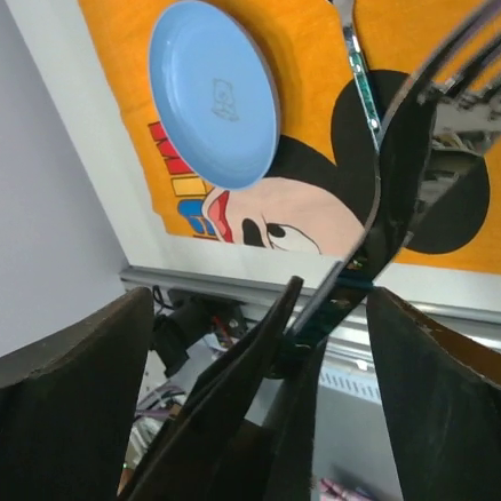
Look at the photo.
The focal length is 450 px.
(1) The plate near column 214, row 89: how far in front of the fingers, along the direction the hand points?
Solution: 350 mm or so.
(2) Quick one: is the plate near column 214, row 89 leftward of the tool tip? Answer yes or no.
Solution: Yes
